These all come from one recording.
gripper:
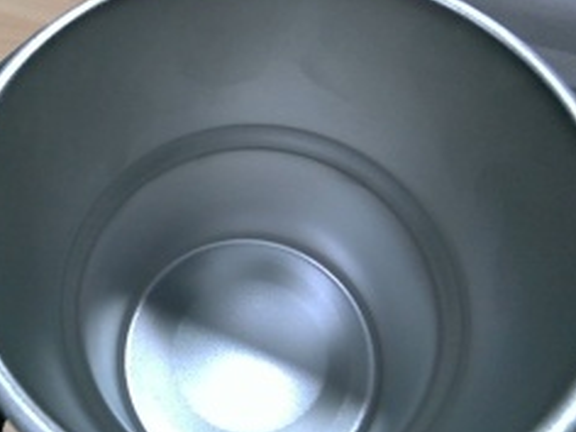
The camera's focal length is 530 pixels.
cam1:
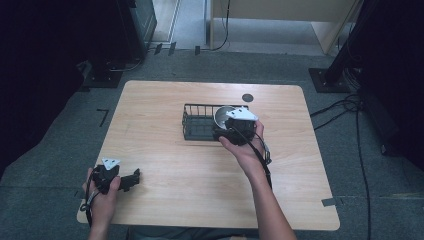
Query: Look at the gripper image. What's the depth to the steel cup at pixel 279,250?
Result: 4.0 inches
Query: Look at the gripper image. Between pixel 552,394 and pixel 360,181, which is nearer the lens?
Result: pixel 552,394
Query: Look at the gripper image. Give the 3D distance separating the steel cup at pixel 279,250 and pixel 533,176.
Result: 1.9 inches
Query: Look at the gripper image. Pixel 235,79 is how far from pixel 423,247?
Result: 1.5 inches
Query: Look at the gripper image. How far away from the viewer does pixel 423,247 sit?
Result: 3.4 inches
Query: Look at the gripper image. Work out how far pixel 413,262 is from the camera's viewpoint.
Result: 3.5 inches
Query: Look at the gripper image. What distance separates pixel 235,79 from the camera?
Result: 3.2 inches
